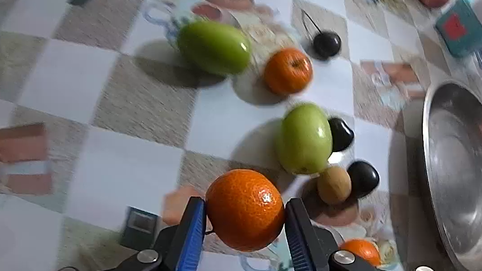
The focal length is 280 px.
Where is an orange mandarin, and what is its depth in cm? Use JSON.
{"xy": [245, 210], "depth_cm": 11.1}
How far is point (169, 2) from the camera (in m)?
0.217
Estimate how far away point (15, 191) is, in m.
0.132
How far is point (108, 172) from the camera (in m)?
0.157
